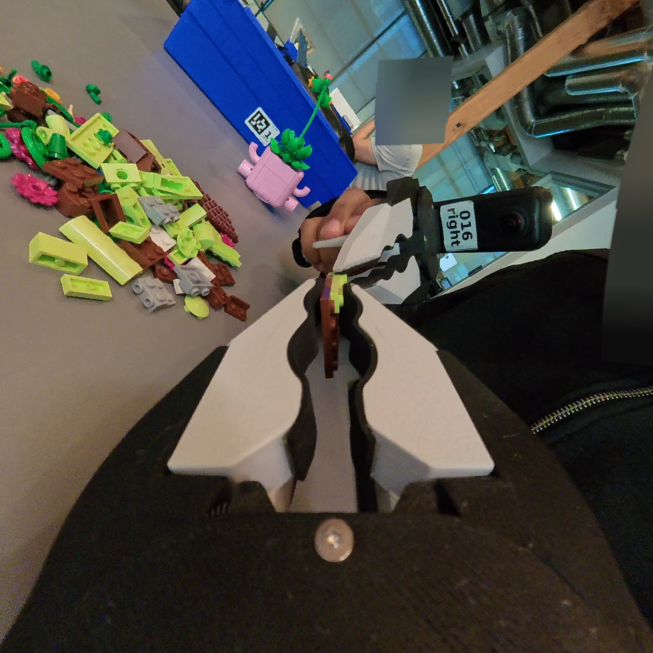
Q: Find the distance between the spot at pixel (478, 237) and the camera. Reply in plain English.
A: Along the camera's viewing axis, the spot at pixel (478, 237) is 25.7 centimeters out.
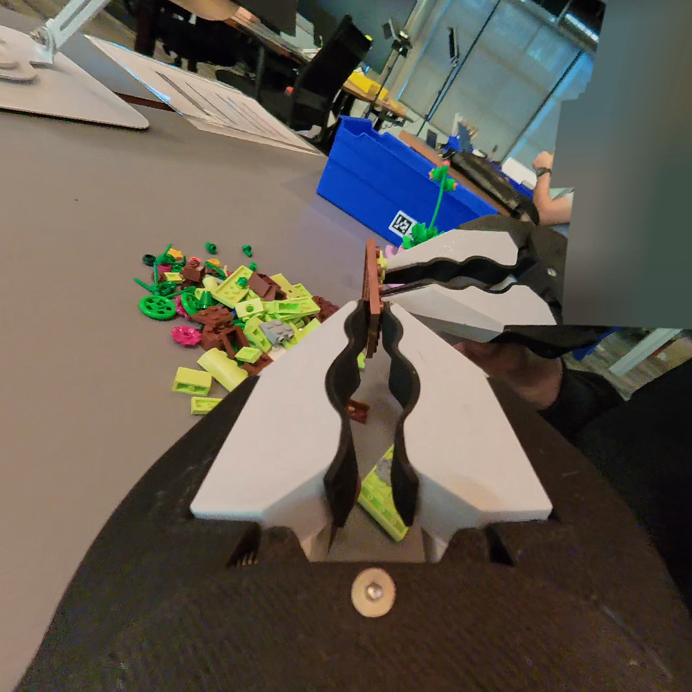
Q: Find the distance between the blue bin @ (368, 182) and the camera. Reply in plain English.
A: Along the camera's viewing axis, the blue bin @ (368, 182) is 49.5 centimeters out.
